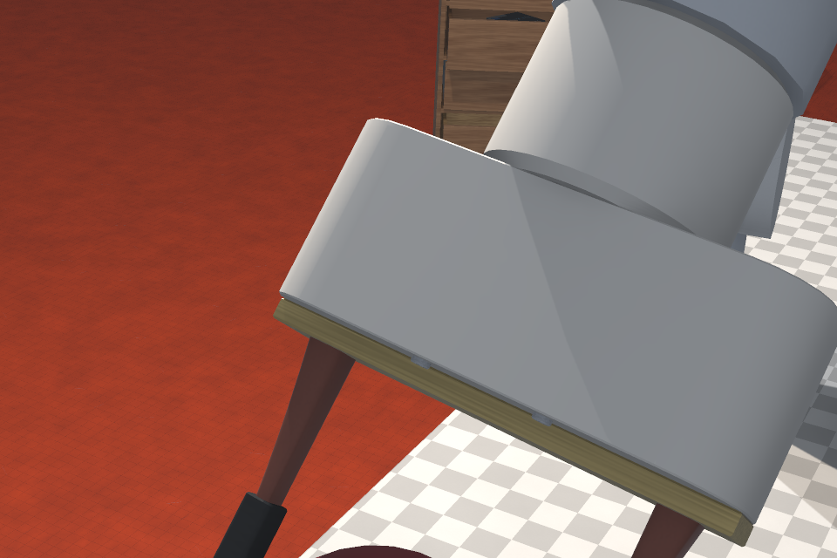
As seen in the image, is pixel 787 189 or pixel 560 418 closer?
pixel 560 418

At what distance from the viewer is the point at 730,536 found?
0.291 metres

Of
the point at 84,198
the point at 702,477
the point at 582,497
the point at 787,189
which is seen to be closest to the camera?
the point at 702,477

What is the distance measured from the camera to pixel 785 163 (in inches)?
30.73

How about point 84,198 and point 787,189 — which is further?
point 84,198

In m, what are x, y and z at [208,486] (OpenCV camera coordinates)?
(-0.300, 0.298, 1.872)

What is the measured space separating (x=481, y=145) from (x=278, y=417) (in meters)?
1.125

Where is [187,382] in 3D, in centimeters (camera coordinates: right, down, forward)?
(-37.6, 16.9, 213.4)

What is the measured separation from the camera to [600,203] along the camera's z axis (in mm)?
306

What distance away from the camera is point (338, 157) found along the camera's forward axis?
10.170 feet

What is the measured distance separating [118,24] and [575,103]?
3969 mm

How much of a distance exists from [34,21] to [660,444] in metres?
4.085

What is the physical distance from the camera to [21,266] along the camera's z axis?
2500mm

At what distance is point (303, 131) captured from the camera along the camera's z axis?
3257mm

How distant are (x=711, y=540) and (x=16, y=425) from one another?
152.2cm

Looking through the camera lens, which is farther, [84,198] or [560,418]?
[84,198]

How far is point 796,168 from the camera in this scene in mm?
1196

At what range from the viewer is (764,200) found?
739 millimetres

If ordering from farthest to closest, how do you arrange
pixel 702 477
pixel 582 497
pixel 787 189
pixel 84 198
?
pixel 84 198 > pixel 787 189 > pixel 582 497 > pixel 702 477

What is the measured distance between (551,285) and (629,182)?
0.030 metres

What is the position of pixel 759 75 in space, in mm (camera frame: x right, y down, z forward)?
(81, -49, 312)

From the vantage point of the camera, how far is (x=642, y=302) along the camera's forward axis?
296 millimetres

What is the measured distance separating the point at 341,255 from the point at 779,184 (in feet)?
1.607
